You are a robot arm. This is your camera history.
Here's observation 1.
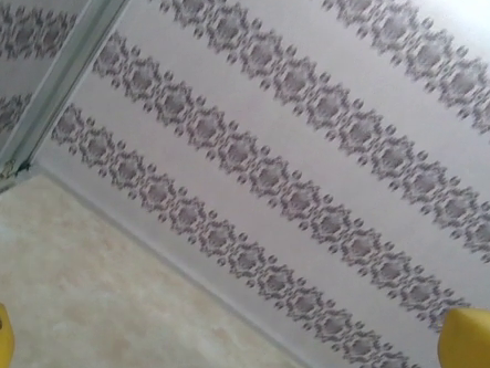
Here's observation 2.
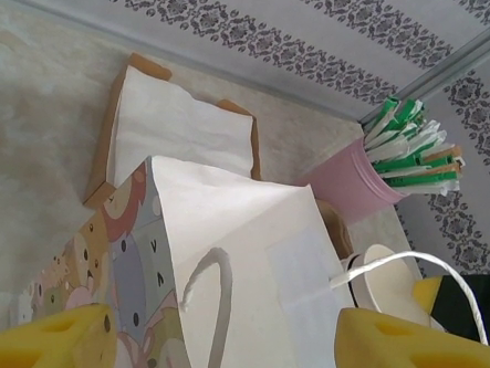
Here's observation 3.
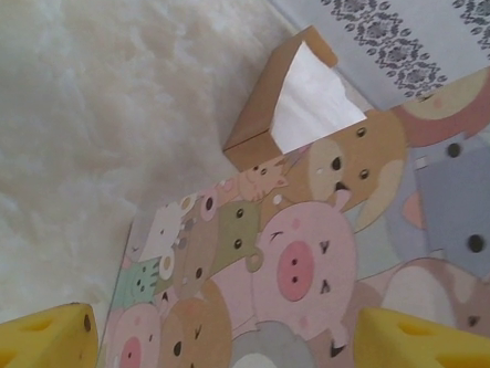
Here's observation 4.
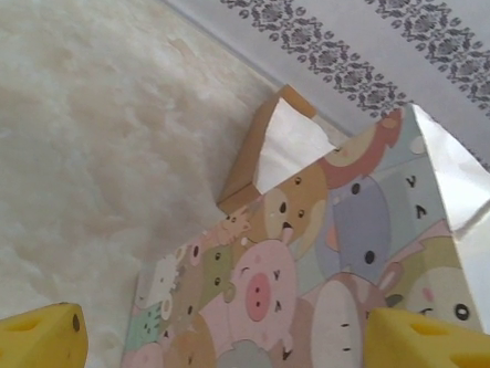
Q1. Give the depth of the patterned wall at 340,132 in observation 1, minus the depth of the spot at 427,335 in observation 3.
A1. 55.2 cm

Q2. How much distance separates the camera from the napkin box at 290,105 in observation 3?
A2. 45.9 cm

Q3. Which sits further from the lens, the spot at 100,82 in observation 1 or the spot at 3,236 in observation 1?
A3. The spot at 100,82 in observation 1

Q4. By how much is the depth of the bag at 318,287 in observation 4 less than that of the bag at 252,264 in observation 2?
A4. 7.1 cm

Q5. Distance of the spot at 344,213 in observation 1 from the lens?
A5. 66.7 cm

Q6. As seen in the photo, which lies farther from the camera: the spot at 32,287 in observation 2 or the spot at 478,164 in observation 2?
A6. The spot at 478,164 in observation 2

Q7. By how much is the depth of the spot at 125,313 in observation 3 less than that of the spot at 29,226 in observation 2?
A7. 14.3 cm

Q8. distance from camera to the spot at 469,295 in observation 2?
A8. 35.7 cm

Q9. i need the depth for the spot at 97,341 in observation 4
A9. 33.0 cm

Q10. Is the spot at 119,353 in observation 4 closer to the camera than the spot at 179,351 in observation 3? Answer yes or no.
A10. No

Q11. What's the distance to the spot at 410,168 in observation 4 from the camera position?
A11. 19.1 cm

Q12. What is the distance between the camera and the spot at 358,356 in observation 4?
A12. 17.7 cm

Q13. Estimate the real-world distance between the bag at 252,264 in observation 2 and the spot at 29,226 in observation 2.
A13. 26.2 cm

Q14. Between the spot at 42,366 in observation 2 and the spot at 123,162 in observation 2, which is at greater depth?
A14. The spot at 123,162 in observation 2

